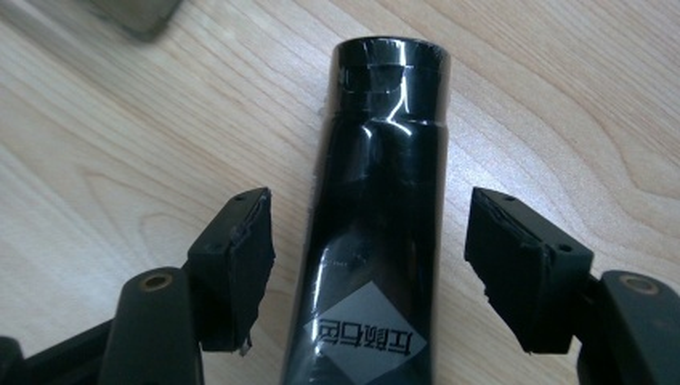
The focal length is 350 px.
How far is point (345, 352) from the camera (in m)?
0.102
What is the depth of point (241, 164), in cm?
13.4
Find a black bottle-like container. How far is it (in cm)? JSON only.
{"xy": [360, 344], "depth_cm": 10.1}
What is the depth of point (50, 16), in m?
0.135
